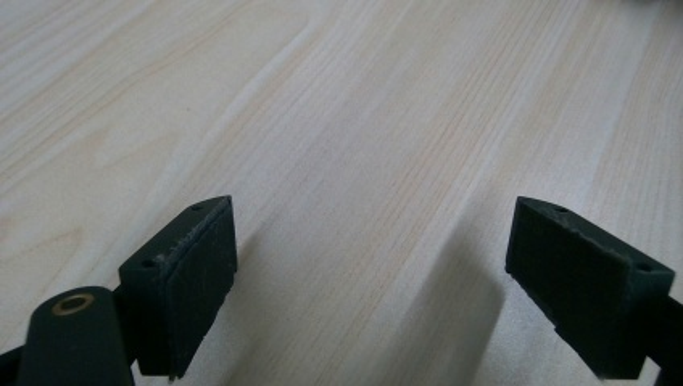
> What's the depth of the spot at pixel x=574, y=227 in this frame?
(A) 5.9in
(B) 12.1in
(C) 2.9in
C
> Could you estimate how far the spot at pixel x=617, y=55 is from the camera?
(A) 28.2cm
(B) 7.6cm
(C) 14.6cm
C
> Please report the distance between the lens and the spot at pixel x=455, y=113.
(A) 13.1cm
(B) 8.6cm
A
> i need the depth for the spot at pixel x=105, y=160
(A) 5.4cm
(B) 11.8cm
B
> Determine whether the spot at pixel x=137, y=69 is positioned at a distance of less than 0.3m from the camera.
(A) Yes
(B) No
A
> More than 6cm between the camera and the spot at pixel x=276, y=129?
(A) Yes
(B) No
A
